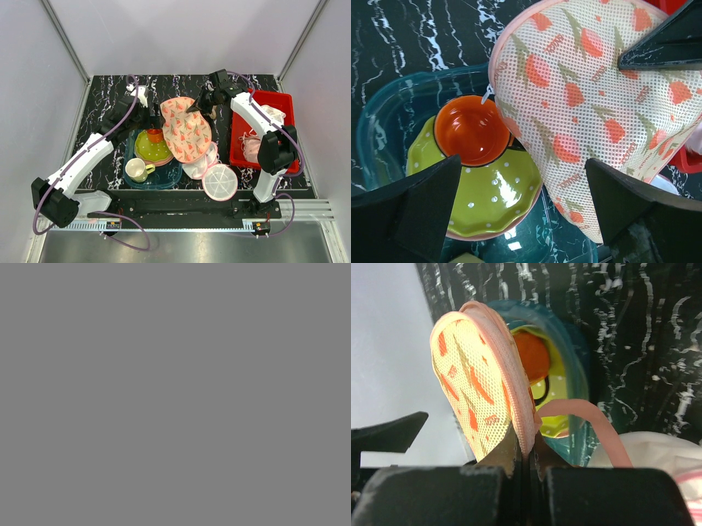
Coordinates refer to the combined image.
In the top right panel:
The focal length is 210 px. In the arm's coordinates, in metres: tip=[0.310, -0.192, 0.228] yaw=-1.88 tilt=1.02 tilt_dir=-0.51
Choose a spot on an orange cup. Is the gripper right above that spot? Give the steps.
Orange cup: at (473, 128)
Where the gripper would land: (496, 159)
Offset right in the picture ≈ -0.023 m
Offset up in the picture ≈ 0.045 m
Picture right, in the arm's axes = (cos(yaw), sin(yaw)) = (cos(-1.88), sin(-1.88)) = (-0.304, -0.953)
Picture up, in the arm's axes = (-sin(yaw), cos(yaw)) = (0.953, -0.304)
Move = offset right × picture right + offset up × picture up = -0.023 × (-0.304, -0.953) + 0.045 × (0.953, -0.304) = (0.050, 0.008) m
Goal = tip + move = (0.310, -0.192) + (0.050, 0.008) = (0.360, -0.184) m
Distance to move = √(0.050² + 0.008²) = 0.051 m
Lined up (within 0.02 m)? 0.051 ≥ 0.02, so no
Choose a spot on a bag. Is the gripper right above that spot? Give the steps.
Bag: at (586, 93)
Where the gripper would land: (496, 159)
Offset right in the picture ≈ 0.065 m
Offset up in the picture ≈ 0.062 m
Picture right, in the arm's axes = (cos(yaw), sin(yaw)) = (cos(-1.88), sin(-1.88)) = (-0.304, -0.953)
Picture up, in the arm's axes = (-sin(yaw), cos(yaw)) = (0.953, -0.304)
Move = offset right × picture right + offset up × picture up = 0.065 × (-0.304, -0.953) + 0.062 × (0.953, -0.304) = (0.039, -0.081) m
Goal = tip + move = (0.310, -0.192) + (0.039, -0.081) = (0.349, -0.273) m
Distance to move = √(0.039² + (-0.081)²) = 0.090 m
Lined up (within 0.02 m)? 0.090 ≥ 0.02, so no
